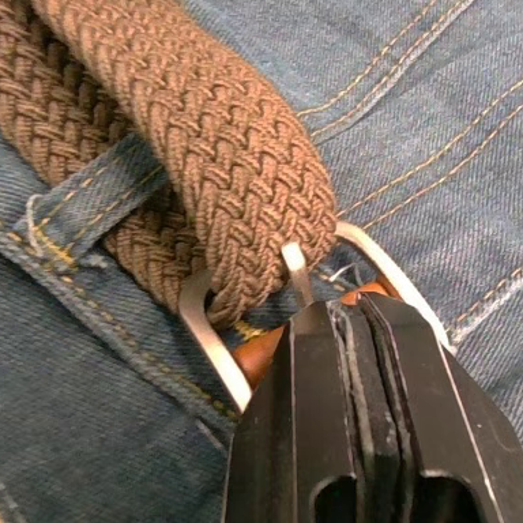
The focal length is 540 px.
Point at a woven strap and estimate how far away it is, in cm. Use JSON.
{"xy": [202, 132], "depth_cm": 9.5}
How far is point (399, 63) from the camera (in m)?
0.152
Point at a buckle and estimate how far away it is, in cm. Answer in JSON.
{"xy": [297, 273], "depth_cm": 10.0}
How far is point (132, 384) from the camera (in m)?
0.104
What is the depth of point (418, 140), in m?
0.137
